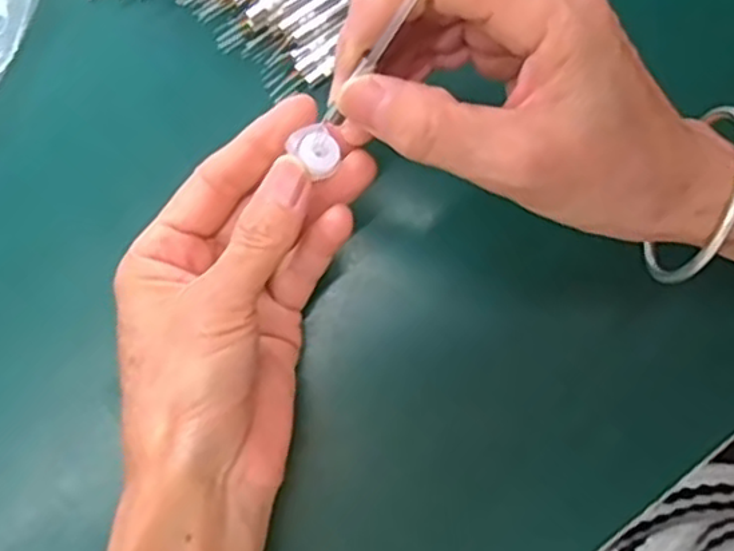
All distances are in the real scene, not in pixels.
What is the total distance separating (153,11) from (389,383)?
0.186 metres

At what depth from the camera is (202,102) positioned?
333 mm

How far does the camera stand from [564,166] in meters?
0.229

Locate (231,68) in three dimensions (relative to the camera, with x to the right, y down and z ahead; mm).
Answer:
(-58, -89, 332)

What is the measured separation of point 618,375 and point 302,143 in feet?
0.525

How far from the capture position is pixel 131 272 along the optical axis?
10.64 inches

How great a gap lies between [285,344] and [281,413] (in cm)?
2.8

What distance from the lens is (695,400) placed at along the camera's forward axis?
0.325m

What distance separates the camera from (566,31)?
0.216 metres

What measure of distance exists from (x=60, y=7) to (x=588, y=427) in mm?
282

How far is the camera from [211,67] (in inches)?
13.07

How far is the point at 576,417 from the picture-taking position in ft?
1.074

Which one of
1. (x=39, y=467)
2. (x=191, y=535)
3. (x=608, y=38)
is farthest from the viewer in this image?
(x=39, y=467)

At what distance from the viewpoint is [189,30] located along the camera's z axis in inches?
12.99

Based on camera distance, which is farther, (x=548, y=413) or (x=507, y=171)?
(x=548, y=413)

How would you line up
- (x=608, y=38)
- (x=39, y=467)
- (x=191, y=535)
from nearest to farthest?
1. (x=608, y=38)
2. (x=191, y=535)
3. (x=39, y=467)

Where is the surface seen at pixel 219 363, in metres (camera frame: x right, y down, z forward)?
(-0.046, 0.027, 0.246)

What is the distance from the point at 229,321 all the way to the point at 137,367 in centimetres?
3.4

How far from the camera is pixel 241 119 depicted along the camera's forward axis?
33.5 centimetres

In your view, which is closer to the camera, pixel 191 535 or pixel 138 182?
pixel 191 535

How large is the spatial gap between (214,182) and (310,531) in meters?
0.141

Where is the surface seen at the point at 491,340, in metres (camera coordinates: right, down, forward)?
(0.050, 0.026, 0.329)
